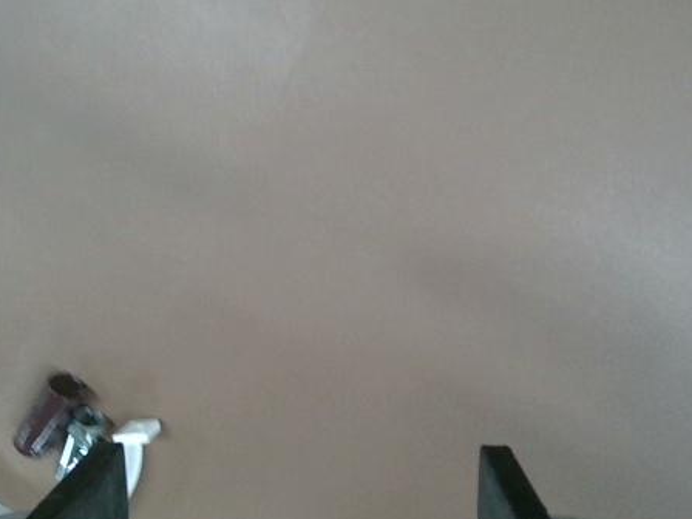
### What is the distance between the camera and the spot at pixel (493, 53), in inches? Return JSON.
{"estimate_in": 15.3}

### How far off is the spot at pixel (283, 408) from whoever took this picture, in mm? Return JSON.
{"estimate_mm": 448}

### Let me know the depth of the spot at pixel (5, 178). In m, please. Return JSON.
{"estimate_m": 0.431}

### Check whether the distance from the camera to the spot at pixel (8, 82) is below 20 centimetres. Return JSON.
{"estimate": false}

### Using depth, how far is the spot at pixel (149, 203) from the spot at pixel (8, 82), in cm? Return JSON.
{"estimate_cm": 13.1}

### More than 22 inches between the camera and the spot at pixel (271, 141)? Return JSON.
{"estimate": false}

